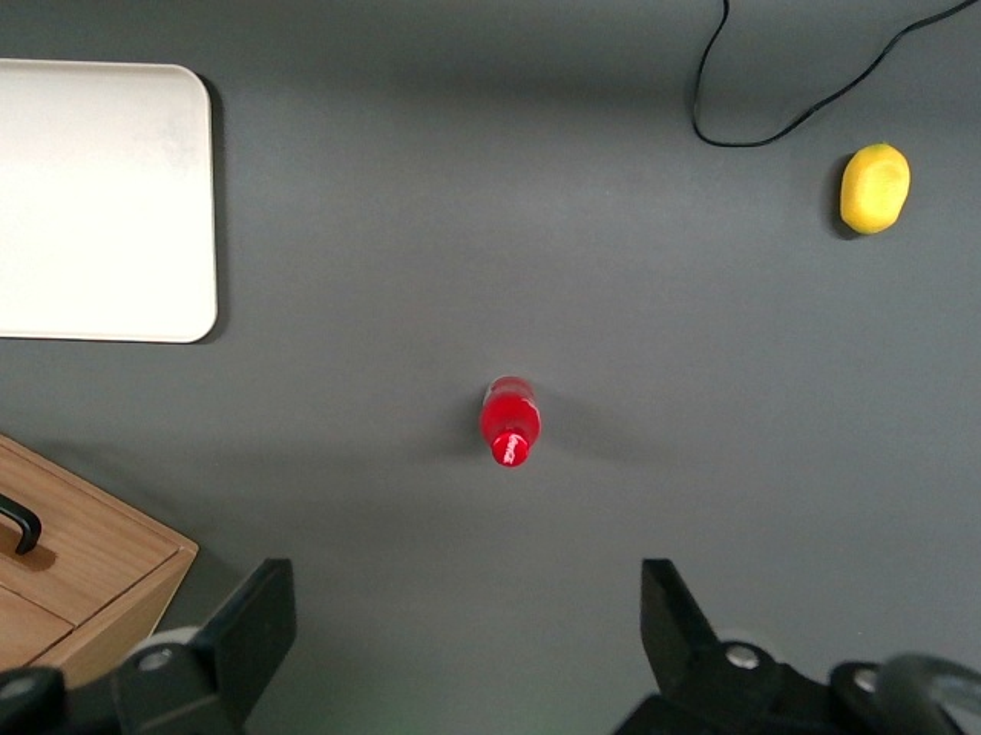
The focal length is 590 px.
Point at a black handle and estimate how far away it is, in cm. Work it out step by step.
Pixel: (11, 509)
Edge pixels: (14, 501), (32, 548)
Apparent size = sqrt((32 - 14)**2 + (548 - 501)**2) = 50 px
Actual size ~ 4.3 cm
Distance from the camera = focal length * actual size / apparent size = 590 * 4.3 / 50 = 50.7 cm
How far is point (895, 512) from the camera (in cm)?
63.5
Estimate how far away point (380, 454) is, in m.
0.627
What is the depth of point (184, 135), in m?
0.579
